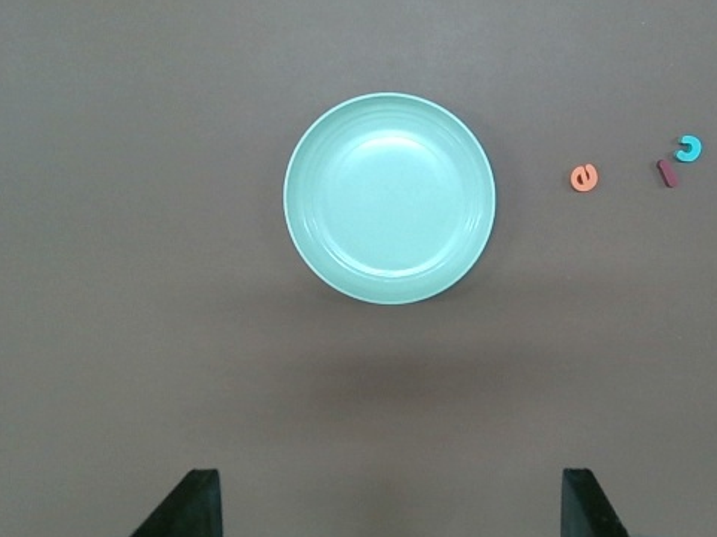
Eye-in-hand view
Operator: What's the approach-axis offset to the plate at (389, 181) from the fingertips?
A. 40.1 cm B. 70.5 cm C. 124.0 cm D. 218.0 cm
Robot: A.
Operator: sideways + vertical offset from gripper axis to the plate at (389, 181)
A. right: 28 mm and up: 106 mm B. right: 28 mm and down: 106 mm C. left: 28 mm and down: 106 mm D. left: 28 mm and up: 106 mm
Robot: D.
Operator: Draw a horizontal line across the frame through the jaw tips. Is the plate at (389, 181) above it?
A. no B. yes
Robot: B.
